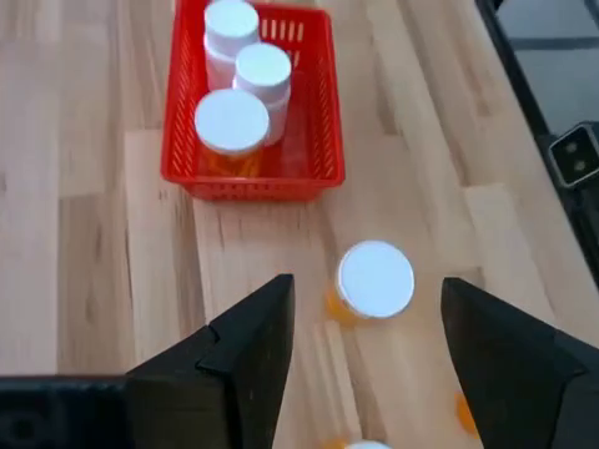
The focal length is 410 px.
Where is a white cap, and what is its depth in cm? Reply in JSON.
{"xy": [374, 270], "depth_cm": 23.5}
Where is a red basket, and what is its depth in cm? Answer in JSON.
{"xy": [302, 164], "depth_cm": 32.0}
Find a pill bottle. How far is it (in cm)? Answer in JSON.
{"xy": [227, 23], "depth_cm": 26.9}
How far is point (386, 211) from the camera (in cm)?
32.4
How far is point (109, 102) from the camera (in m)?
0.308
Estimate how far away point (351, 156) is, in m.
0.336
